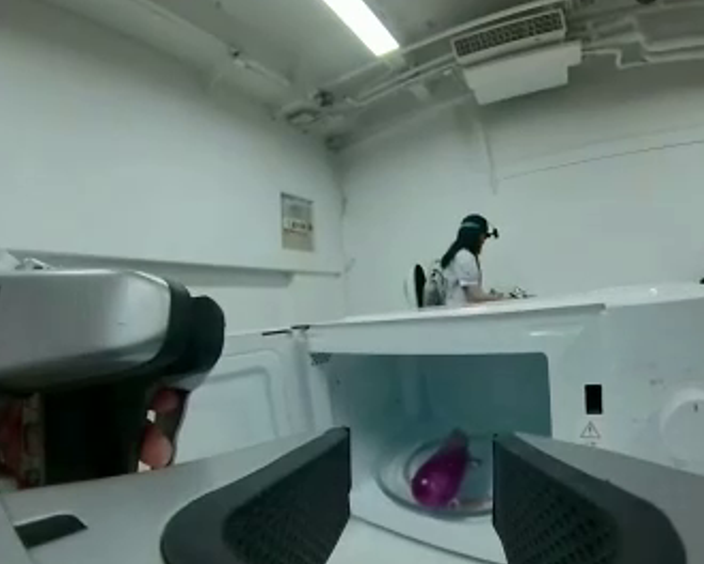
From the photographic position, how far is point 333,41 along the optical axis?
2.382 meters

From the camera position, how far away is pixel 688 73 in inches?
60.80

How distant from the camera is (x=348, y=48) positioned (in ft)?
8.056

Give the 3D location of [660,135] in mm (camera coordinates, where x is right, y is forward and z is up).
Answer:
(2521, 1777, 1257)

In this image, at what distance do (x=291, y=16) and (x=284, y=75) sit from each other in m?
0.508

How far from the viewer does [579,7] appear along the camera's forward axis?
5.491ft

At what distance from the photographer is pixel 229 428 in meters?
0.337

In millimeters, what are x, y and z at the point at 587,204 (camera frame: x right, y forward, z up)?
(1948, 2188, 663)

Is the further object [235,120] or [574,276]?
[235,120]

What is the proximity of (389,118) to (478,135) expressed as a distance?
41.14 inches

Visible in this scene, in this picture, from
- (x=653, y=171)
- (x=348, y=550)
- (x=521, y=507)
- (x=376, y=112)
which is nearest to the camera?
(x=521, y=507)

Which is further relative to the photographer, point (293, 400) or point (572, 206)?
point (572, 206)

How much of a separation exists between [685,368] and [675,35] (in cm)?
339.1

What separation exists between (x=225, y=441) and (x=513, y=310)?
1.056 feet

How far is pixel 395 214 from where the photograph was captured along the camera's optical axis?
3222 mm

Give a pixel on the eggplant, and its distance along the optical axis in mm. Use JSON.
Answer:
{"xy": [442, 471], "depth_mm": 288}

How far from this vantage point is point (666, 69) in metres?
1.662

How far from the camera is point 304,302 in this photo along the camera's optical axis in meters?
3.099
